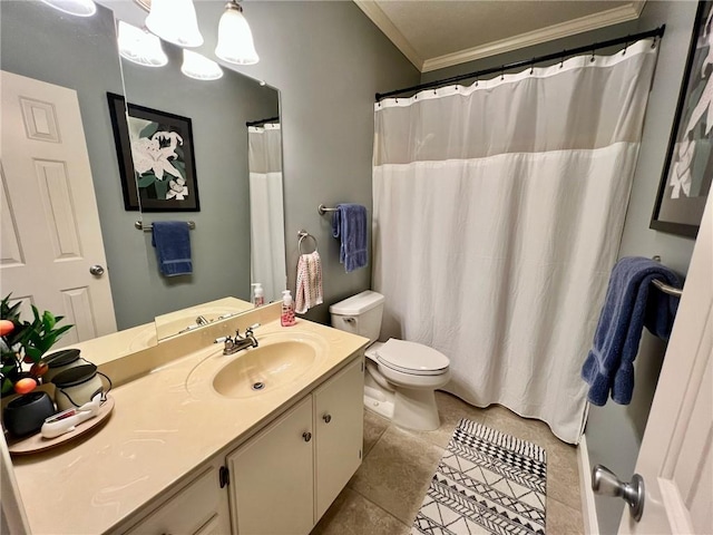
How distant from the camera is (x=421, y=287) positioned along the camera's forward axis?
2.09 m

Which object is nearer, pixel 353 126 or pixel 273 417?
pixel 273 417

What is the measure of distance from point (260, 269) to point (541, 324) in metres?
1.64

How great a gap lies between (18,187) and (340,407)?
3.80 feet

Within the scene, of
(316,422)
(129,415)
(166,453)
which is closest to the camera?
(166,453)

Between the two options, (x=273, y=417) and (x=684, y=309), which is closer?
(x=684, y=309)

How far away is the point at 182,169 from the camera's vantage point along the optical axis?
1.05m

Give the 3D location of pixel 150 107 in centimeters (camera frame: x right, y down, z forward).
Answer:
(-68, -53, 96)

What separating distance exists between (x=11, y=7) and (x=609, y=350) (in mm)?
1706

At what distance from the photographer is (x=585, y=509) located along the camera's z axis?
1.32 m

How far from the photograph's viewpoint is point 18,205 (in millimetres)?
697

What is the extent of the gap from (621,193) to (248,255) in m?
1.83

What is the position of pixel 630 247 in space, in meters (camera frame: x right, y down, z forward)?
(1.25, -0.09, 1.33)

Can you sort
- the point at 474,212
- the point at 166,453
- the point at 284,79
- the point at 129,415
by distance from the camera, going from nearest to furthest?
1. the point at 166,453
2. the point at 129,415
3. the point at 284,79
4. the point at 474,212

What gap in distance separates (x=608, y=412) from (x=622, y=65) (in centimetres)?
158

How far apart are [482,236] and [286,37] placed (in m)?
1.49

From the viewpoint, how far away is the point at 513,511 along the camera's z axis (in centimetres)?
135

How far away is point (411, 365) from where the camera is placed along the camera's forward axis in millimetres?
1713

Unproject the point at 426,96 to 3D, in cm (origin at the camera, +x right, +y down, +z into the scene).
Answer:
(44, -109, 186)

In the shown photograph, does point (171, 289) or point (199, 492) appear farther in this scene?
point (171, 289)

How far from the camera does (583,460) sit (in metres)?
1.54

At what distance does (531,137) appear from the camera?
163 centimetres

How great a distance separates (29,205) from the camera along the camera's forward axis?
0.71 meters
